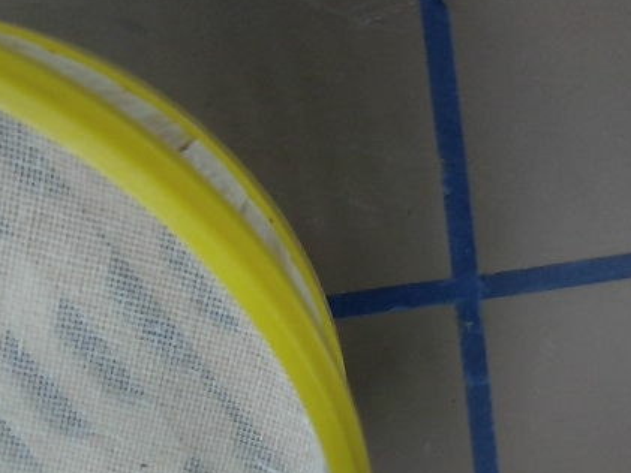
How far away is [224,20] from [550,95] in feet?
0.399

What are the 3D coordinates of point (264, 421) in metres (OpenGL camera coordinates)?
(-0.012, -0.044, -0.163)

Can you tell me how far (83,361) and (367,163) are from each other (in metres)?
0.134

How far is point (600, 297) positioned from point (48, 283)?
20.5cm

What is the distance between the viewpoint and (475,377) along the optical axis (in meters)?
0.275

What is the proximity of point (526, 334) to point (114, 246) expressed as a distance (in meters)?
0.176

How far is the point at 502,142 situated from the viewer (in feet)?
0.859

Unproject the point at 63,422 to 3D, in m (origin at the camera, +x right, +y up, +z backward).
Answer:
(-0.063, -0.047, -0.171)

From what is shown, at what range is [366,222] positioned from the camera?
10.42 inches

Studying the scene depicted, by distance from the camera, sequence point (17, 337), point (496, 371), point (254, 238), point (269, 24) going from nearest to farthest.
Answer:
point (254, 238)
point (17, 337)
point (269, 24)
point (496, 371)

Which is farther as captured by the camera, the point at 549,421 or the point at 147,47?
the point at 549,421

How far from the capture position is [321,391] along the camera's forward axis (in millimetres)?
130

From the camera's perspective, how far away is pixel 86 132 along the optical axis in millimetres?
117

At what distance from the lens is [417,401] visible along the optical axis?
27.5cm

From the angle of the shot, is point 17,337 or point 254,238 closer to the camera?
point 254,238

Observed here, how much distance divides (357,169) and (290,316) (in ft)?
0.466

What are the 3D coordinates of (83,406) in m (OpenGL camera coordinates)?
(-0.058, -0.042, -0.170)

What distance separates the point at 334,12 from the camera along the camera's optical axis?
0.833 feet

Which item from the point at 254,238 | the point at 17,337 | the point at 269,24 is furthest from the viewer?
the point at 269,24

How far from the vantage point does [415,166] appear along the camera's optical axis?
262 mm

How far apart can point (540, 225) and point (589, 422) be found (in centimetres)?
8.4

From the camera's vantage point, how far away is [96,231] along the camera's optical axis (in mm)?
157

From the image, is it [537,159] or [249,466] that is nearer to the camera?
[249,466]
